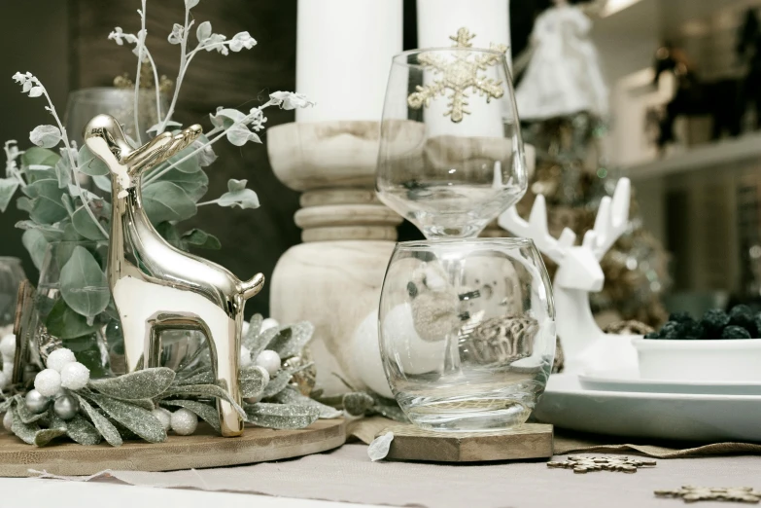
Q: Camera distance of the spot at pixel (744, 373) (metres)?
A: approximately 0.743 metres
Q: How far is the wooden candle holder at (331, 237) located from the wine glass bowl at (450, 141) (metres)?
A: approximately 0.176 metres
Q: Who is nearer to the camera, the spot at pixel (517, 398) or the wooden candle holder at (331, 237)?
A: the spot at pixel (517, 398)
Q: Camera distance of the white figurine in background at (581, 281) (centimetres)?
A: approximately 104.1 centimetres
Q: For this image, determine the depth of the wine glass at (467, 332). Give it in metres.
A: approximately 0.687 metres
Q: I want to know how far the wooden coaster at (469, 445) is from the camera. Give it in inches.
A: approximately 26.5 inches
